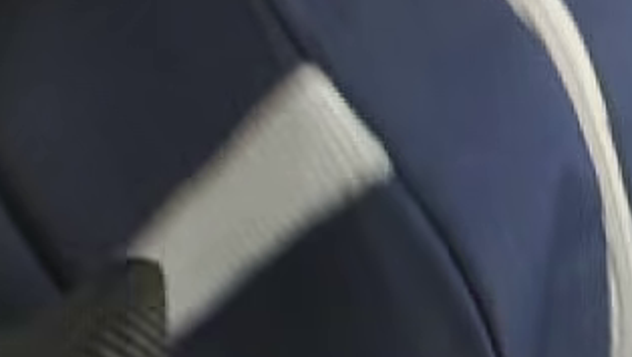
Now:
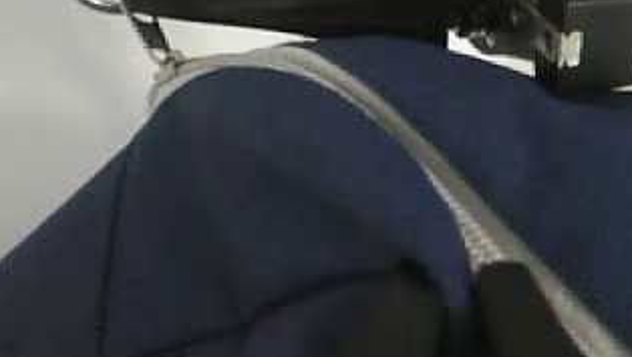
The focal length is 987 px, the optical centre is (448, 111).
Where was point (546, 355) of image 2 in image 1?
on the gripper
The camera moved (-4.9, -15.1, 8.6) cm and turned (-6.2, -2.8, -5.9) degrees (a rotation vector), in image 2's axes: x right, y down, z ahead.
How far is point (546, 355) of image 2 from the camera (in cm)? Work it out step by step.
Match in image 1: it moves with the camera, so can't triangulate
Depth by eye ~ 9.3 cm
